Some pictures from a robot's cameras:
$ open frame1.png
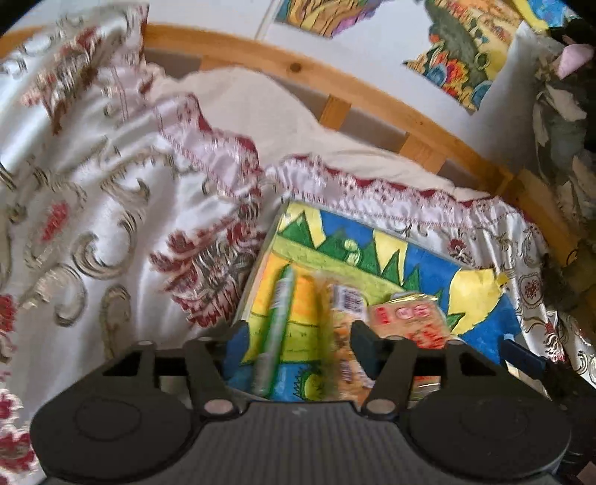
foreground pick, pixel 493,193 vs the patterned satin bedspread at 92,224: The patterned satin bedspread at 92,224
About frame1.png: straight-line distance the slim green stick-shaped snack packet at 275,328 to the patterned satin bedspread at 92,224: 16.8 cm
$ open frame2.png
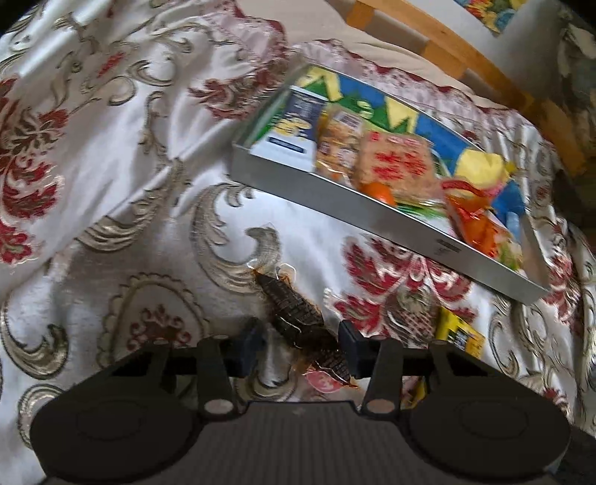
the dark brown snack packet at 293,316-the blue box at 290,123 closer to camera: The dark brown snack packet
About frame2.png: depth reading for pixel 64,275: 9.9 cm
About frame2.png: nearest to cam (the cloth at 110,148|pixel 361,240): The cloth at 110,148
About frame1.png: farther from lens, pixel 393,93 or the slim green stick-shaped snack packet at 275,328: Pixel 393,93
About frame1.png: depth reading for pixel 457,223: 47.2 cm
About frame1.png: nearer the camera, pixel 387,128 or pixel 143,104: Pixel 143,104
